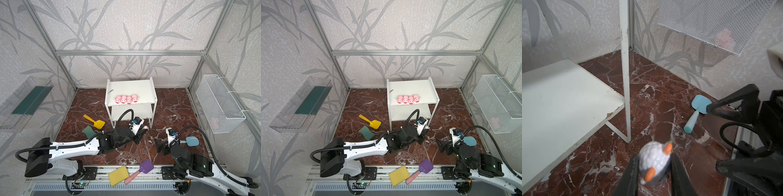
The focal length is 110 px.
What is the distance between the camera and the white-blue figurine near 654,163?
about 82mm
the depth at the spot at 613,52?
about 649mm
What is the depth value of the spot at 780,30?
about 336mm
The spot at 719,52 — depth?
about 471mm
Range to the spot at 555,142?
about 148mm
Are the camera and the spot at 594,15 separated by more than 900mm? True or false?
false
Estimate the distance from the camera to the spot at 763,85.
about 425mm
